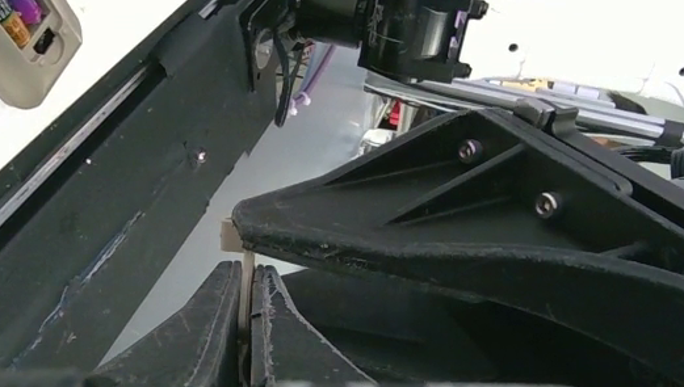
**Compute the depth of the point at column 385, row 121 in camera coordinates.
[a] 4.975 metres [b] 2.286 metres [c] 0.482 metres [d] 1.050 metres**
d

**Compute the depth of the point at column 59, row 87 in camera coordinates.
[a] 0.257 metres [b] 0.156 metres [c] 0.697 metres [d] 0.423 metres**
a

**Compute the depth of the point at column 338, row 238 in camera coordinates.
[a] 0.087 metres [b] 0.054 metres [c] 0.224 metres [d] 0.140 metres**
d

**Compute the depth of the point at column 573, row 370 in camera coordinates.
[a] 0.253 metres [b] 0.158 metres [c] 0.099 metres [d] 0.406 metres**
b

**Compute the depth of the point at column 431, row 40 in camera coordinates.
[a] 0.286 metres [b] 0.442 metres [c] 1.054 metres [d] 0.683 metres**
b

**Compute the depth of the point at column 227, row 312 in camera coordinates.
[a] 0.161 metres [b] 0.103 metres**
b

